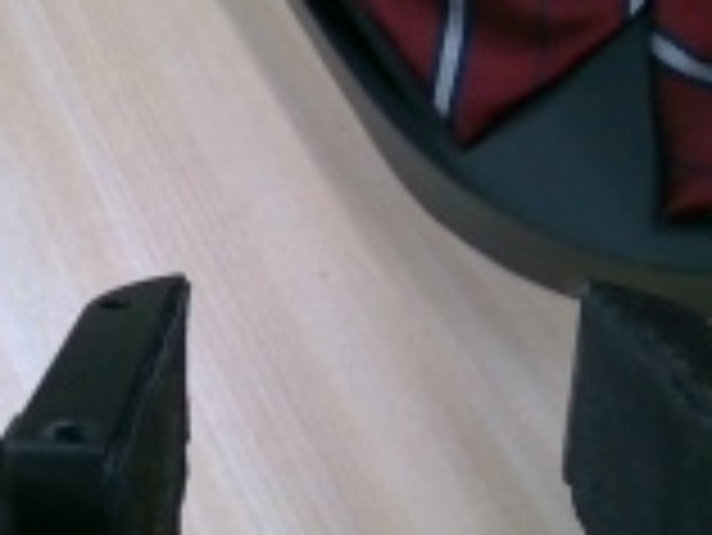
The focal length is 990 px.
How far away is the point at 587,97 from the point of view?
8.32 inches

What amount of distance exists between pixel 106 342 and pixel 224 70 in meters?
0.149

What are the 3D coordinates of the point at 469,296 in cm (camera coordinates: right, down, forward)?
(2.3, 0.6, 20.2)

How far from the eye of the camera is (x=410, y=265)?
0.676ft

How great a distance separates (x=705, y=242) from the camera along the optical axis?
19.7cm

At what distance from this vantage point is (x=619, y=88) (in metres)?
0.211

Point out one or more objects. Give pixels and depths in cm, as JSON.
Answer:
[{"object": "tray wall", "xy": [505, 224], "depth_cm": 18.2}]

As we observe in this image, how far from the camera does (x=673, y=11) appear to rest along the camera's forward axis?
0.684ft

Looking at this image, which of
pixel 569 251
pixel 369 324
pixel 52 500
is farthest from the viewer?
pixel 369 324

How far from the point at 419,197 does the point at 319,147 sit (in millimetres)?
28

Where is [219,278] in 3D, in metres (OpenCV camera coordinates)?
(-0.029, 0.002, 0.210)

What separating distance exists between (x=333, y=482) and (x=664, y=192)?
0.087m

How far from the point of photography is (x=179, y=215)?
0.709ft

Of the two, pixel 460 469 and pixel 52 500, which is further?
pixel 460 469

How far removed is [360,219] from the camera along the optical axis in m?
0.211

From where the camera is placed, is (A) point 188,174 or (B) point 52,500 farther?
(A) point 188,174

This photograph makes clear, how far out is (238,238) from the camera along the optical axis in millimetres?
213

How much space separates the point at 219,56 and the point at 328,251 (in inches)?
2.19
